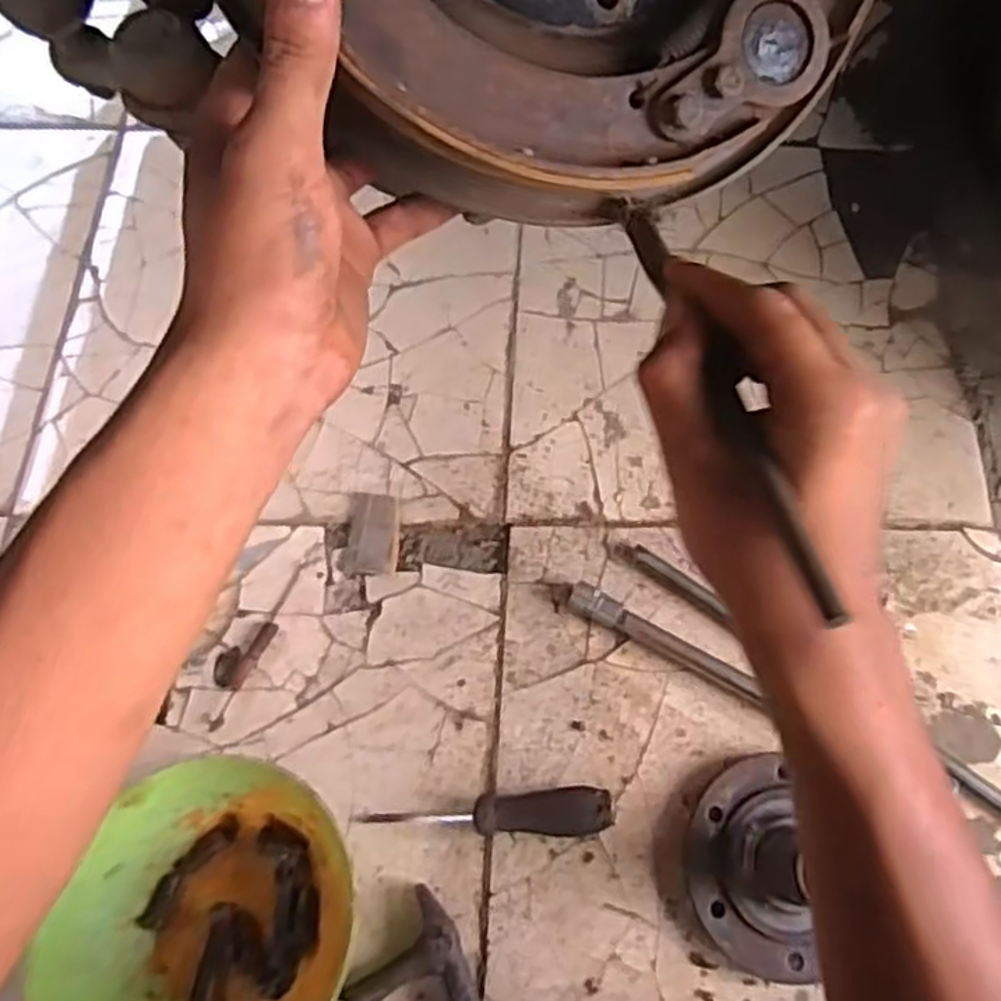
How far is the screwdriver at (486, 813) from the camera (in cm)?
59.5
